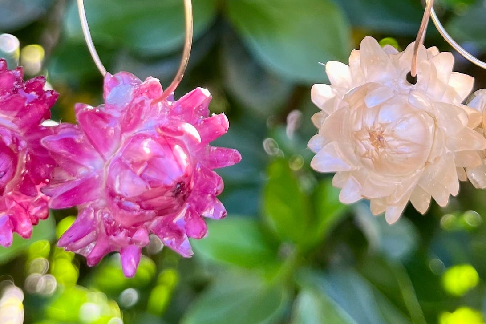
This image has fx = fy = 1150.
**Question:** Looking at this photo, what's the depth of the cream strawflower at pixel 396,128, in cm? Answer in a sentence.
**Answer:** That's 17.3 cm.

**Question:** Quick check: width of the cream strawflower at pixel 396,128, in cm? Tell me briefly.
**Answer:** 2.5 cm

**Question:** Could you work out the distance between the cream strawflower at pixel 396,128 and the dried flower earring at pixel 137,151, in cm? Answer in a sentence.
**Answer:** It comes to 3.9 cm.

